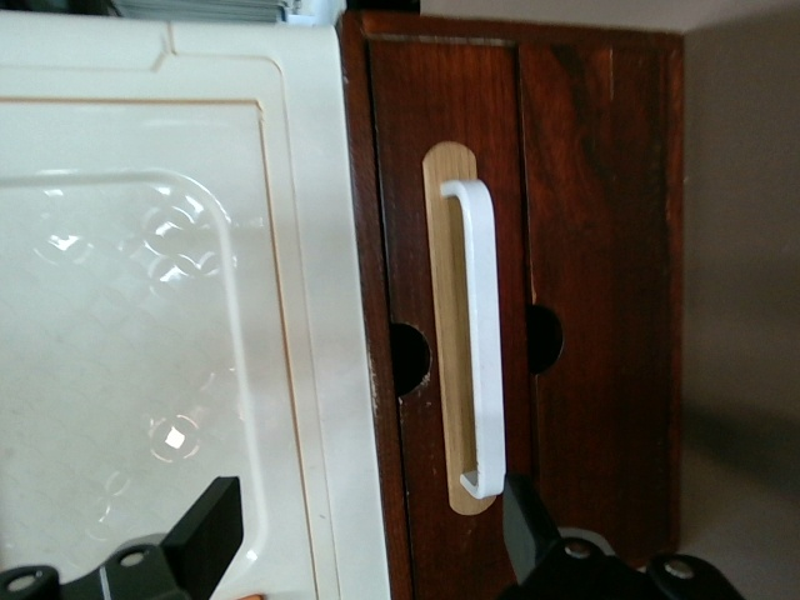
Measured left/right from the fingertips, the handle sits five centimetres right.
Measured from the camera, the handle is twenty-four centimetres away.
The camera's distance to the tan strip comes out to twenty-six centimetres.
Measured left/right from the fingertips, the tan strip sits three centimetres right.
